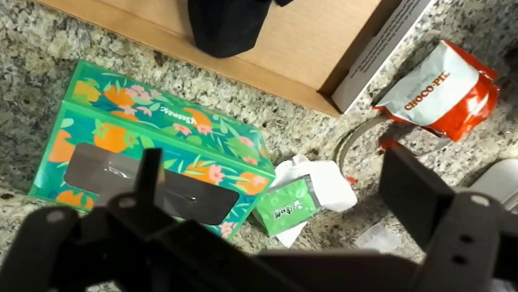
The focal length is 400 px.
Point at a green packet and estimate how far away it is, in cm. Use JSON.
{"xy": [286, 206], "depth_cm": 51.8}
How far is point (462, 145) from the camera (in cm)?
53.8
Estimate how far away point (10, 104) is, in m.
0.452
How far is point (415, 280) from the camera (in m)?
0.076
